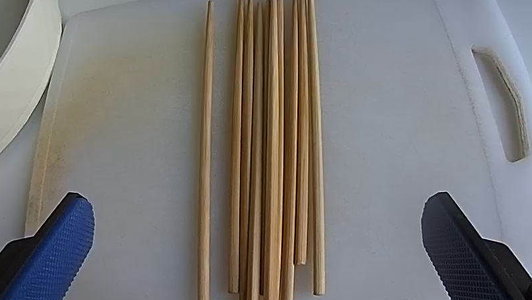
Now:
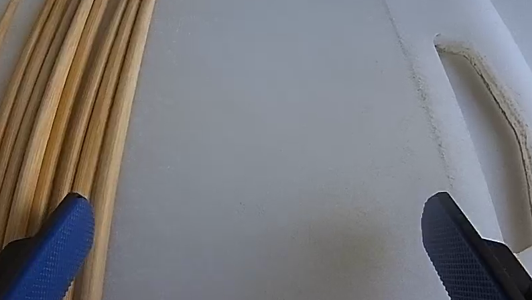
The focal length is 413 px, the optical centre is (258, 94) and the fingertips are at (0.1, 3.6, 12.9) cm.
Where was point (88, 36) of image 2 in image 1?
[283, 50]
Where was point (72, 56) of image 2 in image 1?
[278, 64]
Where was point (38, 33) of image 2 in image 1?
[242, 46]
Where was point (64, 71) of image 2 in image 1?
[277, 74]
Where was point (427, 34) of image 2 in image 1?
[468, 43]
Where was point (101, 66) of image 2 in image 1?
[295, 76]
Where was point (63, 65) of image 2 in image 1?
[276, 70]
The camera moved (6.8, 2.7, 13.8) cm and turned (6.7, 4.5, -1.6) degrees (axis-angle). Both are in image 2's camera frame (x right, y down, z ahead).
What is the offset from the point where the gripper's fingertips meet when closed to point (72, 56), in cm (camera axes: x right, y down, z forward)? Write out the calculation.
Match in image 1: (278, 64)
Lens distortion: too large to triangulate
Depth ~ 15.9 cm
Right of the camera ~ -7.7 cm
Down from the camera ~ -1.6 cm
Offset = (right, down, depth) - fingertips = (-7.7, -1.6, 15.9) - (0.1, 3.6, 12.9) = (-7.8, -5.2, 3.0) cm
If I closed now, would that point be between the fingertips? no
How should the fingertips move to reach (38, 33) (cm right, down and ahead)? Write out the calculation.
Match in image 1: (242, 46)
Lens distortion: too large to triangulate
Depth ~ 17.4 cm
Right of the camera ~ -10.4 cm
Down from the camera ~ -2.9 cm
Offset = (right, down, depth) - fingertips = (-10.4, -2.9, 17.4) - (0.1, 3.6, 12.9) = (-10.5, -6.5, 4.5) cm
If I closed now, would that point be between the fingertips? no
